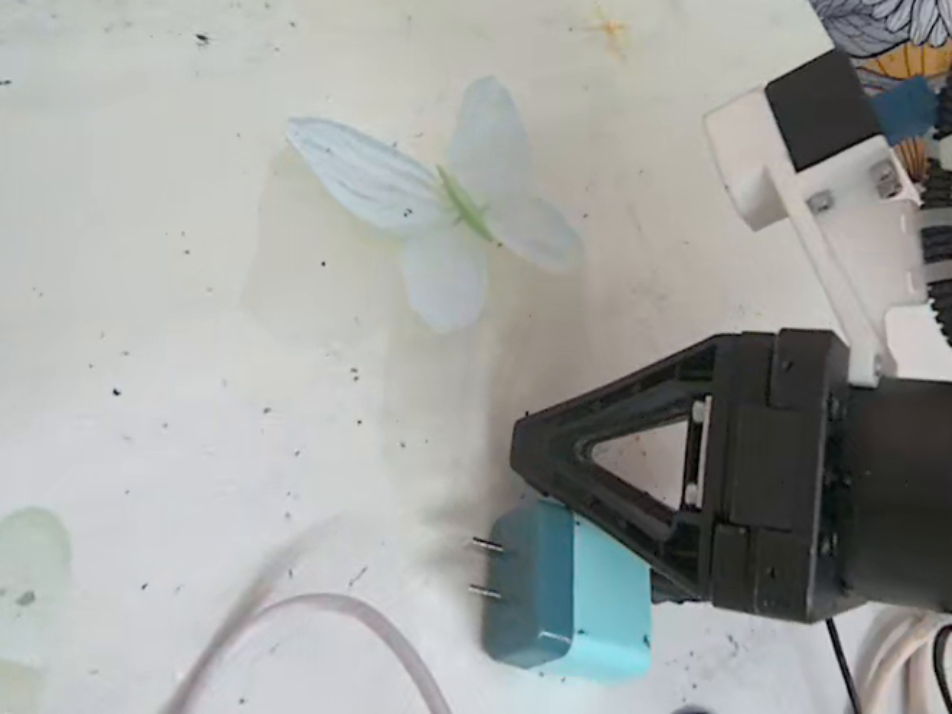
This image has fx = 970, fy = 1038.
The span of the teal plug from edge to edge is 4.9cm.
